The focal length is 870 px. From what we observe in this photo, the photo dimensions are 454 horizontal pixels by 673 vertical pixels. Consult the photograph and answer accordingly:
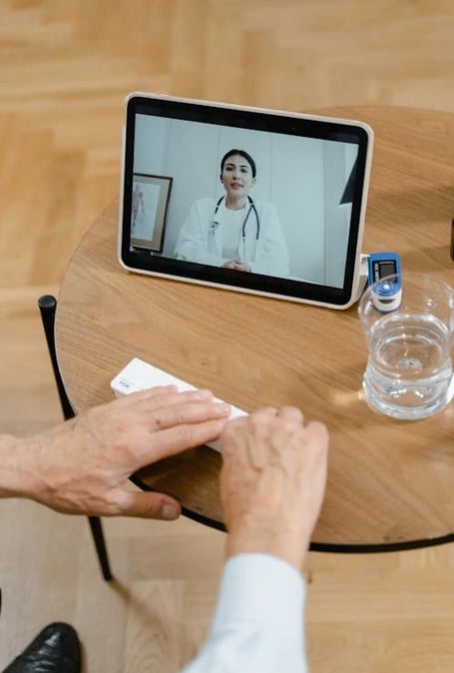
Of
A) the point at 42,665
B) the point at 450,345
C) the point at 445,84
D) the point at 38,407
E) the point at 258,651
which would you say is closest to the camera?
the point at 258,651

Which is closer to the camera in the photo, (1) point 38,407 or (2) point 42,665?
(2) point 42,665

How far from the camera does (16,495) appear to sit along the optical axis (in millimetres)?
1071

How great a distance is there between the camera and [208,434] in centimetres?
99

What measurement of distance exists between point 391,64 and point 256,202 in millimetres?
1701

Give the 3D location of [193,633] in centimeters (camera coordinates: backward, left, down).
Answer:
(-158, 6, 54)

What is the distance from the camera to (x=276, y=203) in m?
1.12

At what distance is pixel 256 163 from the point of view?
1.11 m

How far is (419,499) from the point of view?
3.13 ft

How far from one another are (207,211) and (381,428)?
363 mm

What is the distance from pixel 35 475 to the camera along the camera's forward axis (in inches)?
40.8

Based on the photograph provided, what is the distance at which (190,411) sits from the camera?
100 centimetres

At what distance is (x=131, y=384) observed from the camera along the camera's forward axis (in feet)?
3.51

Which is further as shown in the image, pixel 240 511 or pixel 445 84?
pixel 445 84

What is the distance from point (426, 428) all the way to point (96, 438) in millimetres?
382

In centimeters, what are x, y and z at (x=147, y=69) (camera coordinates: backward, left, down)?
(-272, 25, -83)

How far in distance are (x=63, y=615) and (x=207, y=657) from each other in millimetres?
894

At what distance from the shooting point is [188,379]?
3.59ft

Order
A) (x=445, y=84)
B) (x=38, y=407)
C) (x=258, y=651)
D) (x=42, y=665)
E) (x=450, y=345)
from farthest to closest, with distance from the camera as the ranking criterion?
(x=445, y=84) → (x=38, y=407) → (x=42, y=665) → (x=450, y=345) → (x=258, y=651)

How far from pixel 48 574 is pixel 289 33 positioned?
6.12ft

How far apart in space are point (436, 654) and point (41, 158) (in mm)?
1693

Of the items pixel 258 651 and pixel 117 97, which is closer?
pixel 258 651

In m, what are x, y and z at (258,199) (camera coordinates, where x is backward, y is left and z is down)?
(-1.12, -0.04, -0.18)
